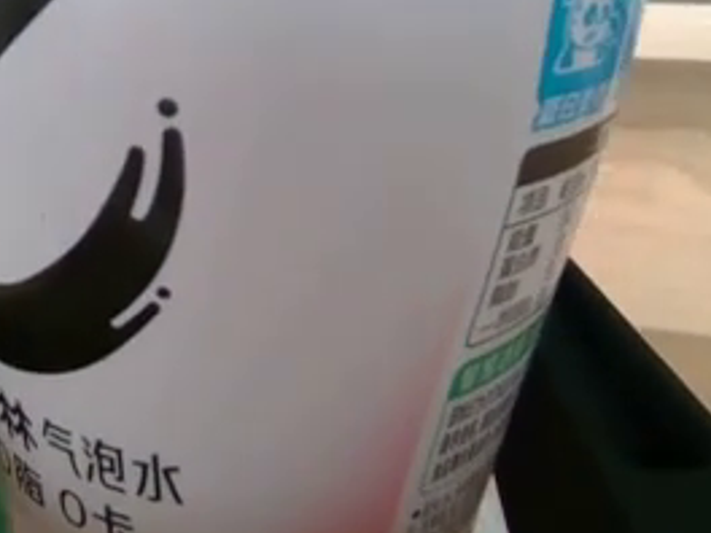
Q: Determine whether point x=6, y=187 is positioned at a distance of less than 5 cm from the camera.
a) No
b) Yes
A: a
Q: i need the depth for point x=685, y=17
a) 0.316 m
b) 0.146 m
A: a
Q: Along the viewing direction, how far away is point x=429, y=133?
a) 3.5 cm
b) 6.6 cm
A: b
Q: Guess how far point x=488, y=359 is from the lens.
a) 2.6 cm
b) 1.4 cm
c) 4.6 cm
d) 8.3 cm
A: d
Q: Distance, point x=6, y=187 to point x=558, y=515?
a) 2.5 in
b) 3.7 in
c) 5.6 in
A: a
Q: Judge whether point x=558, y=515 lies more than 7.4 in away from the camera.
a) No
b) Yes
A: a
